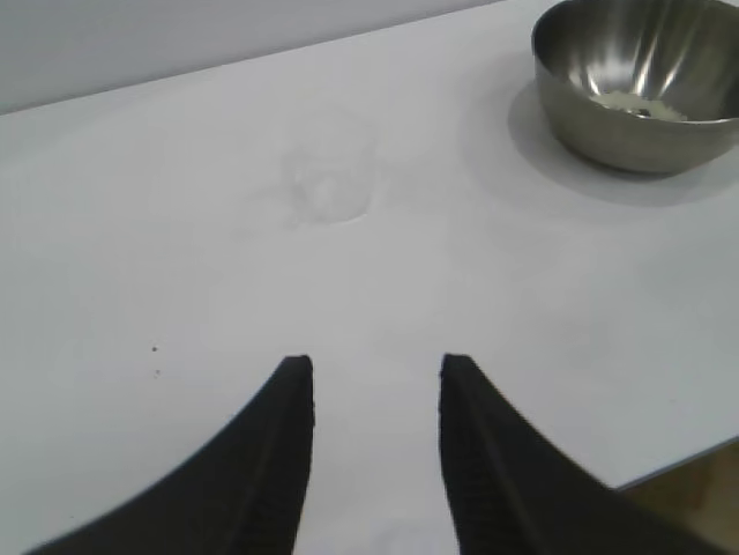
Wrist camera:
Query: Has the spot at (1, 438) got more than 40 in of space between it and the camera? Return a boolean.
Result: false
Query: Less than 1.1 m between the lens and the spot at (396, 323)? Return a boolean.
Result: true
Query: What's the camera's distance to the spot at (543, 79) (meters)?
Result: 0.506 m
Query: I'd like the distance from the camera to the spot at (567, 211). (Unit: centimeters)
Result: 50.3 cm
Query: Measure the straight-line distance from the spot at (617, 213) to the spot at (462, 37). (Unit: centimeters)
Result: 29.7 cm
